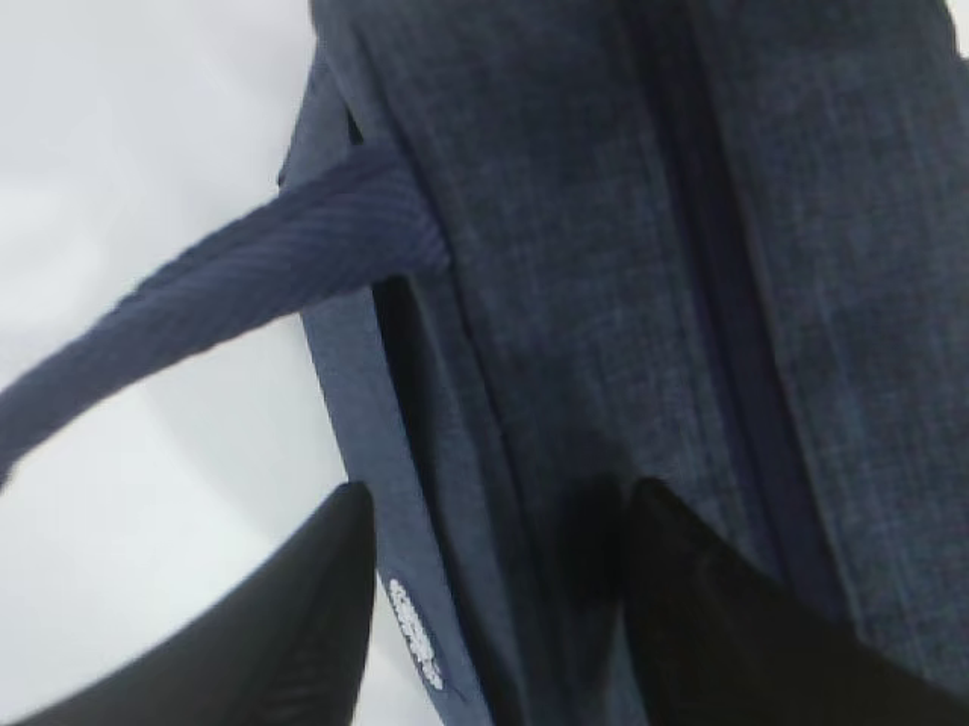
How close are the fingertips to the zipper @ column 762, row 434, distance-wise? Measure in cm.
4.6 centimeters in a straight line.

